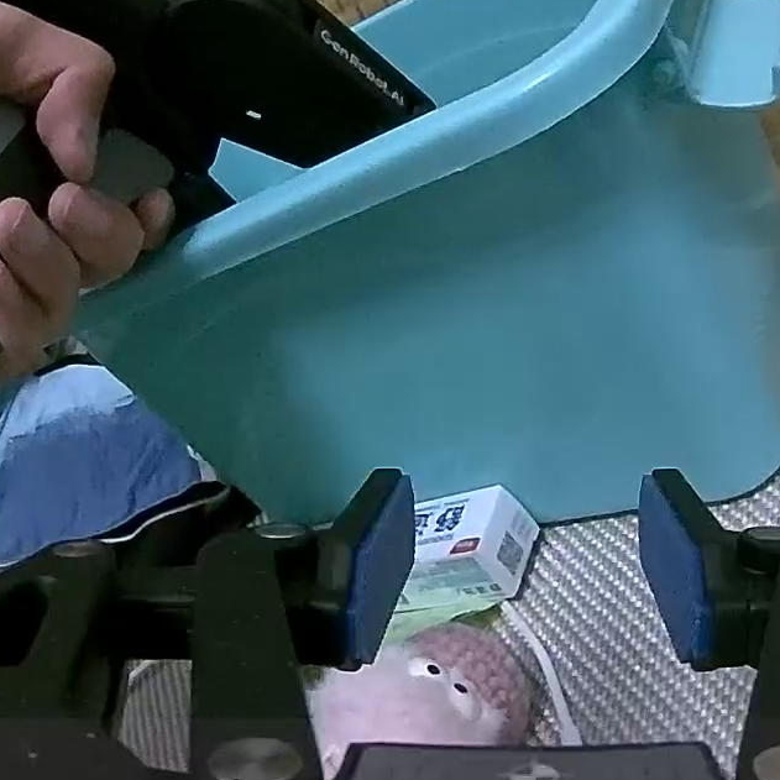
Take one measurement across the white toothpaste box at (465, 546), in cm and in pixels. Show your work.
True size ≈ 3.6 cm
Opposite edges: (461, 493), (470, 602)
Size in pixels = √((470 − 461)² + (602 − 493)²) = 109 px
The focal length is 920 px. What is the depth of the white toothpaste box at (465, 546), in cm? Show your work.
Distance = focal length × true size ÷ size in pixels = 920 × 3.6 ÷ 109 = 30.4 cm
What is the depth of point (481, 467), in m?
0.295
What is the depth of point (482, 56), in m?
0.372
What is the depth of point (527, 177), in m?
0.213
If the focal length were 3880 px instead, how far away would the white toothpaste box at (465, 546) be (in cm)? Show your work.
Distance = focal length × true size ÷ size in pixels = 3880 × 3.6 ÷ 109 = 128.1 cm
